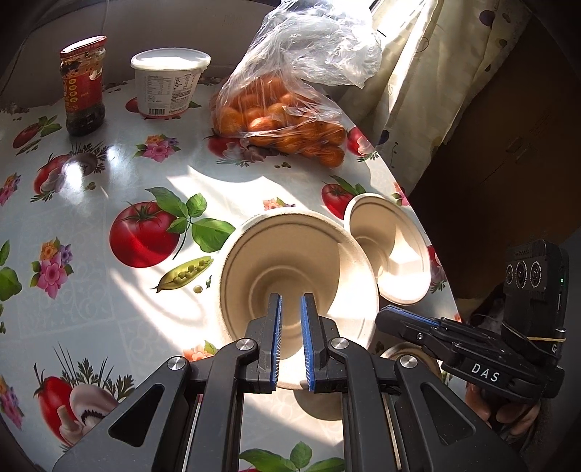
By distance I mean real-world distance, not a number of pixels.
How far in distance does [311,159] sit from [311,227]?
7.30 inches

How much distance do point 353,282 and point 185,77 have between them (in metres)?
0.315

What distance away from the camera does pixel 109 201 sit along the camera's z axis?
0.166 metres

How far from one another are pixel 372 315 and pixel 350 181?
0.234 metres

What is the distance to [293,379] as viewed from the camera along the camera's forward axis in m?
0.125

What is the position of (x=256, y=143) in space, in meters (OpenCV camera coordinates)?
(-0.044, -0.136, 0.281)

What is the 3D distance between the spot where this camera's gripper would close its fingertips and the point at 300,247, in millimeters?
63

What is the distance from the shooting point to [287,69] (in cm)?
22.8

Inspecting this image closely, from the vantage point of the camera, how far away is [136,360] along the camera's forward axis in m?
0.121

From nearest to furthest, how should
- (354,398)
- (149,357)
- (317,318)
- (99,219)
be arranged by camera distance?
1. (354,398)
2. (317,318)
3. (149,357)
4. (99,219)

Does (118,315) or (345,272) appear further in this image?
(345,272)

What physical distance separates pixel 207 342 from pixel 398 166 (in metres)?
0.534

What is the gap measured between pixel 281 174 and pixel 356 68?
0.161m

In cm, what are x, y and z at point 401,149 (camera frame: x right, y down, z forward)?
(26.8, -22.4, 44.9)

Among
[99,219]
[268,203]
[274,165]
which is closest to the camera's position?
[99,219]

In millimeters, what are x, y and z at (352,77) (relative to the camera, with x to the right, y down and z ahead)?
(63, -165, 171)

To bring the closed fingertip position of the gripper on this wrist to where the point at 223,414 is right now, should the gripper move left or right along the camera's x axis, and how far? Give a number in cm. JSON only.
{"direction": "left", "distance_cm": 1.8}

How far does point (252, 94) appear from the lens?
24.2cm

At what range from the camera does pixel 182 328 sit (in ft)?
0.491

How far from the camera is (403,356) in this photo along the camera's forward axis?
6.7cm

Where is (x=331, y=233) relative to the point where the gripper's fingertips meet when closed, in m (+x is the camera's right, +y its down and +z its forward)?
(0.035, -0.043, 0.050)

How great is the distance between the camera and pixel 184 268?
17.3 cm

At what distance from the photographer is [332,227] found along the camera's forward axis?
17.7cm

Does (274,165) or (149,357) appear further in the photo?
(274,165)

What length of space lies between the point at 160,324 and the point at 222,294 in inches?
2.59

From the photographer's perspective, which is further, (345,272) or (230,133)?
(230,133)

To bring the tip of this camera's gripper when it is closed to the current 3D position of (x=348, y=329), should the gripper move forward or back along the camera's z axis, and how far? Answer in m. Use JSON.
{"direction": "forward", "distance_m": 0.038}
